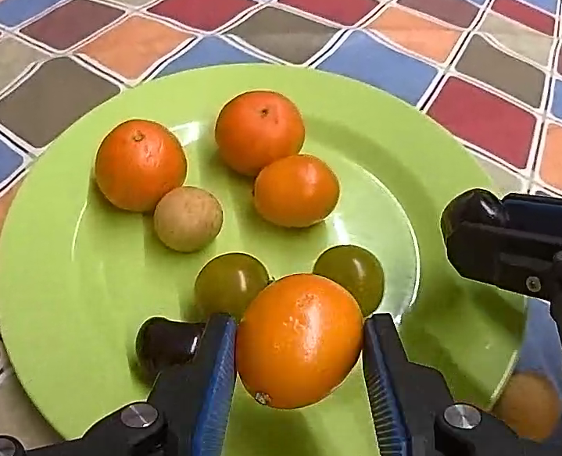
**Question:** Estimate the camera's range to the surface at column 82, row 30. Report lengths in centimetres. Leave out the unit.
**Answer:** 30.8

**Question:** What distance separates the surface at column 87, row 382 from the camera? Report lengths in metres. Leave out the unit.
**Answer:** 0.143

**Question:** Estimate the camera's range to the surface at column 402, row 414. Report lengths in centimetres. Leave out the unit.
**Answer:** 8.3

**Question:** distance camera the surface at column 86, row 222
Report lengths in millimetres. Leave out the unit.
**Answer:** 188

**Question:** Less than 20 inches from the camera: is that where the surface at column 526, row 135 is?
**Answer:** Yes.

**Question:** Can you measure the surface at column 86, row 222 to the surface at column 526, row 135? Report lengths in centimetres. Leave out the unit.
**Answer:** 25.0

